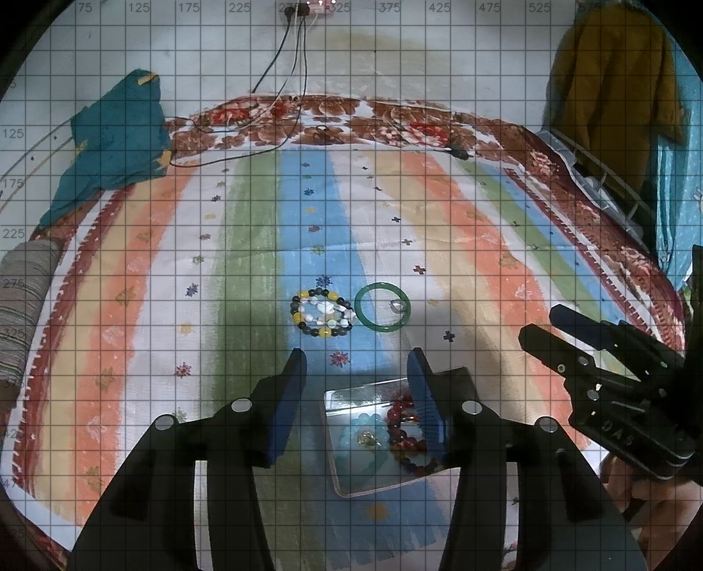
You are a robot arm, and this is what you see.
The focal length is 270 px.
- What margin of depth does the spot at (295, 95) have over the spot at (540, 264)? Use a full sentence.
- How much farther the spot at (295, 95) is than the spot at (540, 264) from the camera: 11.7 inches.
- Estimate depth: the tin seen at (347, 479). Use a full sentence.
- Relative to the camera, the tin seen at (347, 479) sits at a depth of 8.2 inches.
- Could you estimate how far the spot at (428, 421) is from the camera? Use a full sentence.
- The spot at (428, 421) appears at a camera distance of 3.0 inches.
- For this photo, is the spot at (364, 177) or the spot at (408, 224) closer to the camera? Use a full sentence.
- In the comparison between the spot at (364, 177) and the spot at (408, 224), the closer to the camera is the spot at (408, 224).
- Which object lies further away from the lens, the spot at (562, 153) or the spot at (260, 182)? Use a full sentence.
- Comparing the spot at (260, 182) and the spot at (562, 153), the more distant object is the spot at (562, 153).
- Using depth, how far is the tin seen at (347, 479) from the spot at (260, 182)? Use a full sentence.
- The direct distance between the tin seen at (347, 479) and the spot at (260, 182) works out to 21.0 inches.
